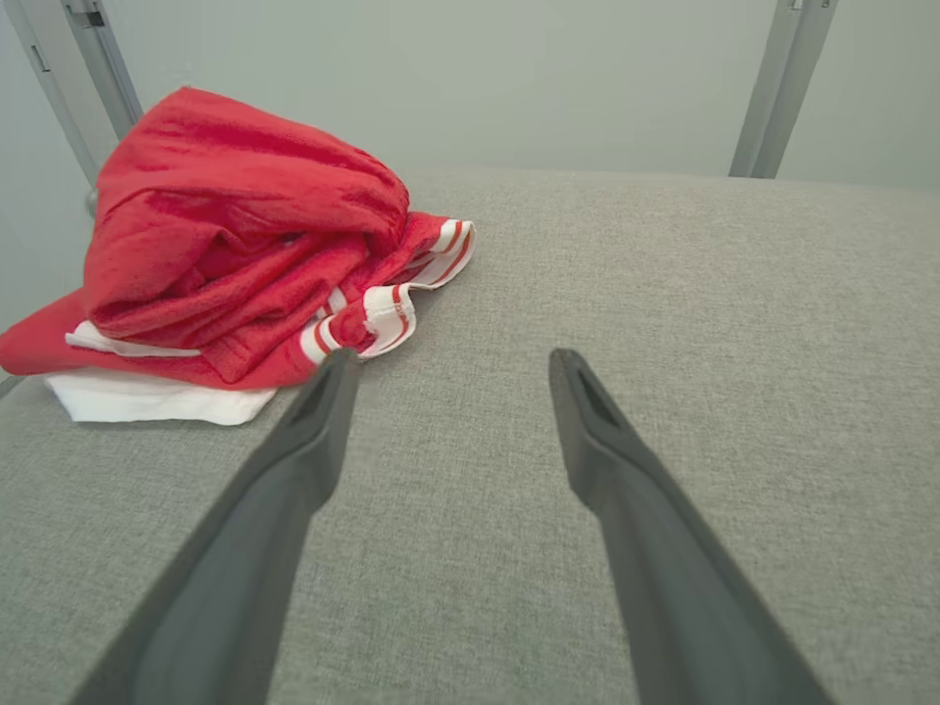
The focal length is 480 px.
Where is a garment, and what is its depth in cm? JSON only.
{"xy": [226, 246], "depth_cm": 20.8}
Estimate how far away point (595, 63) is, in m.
0.616
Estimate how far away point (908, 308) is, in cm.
22.8
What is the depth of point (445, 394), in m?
0.206
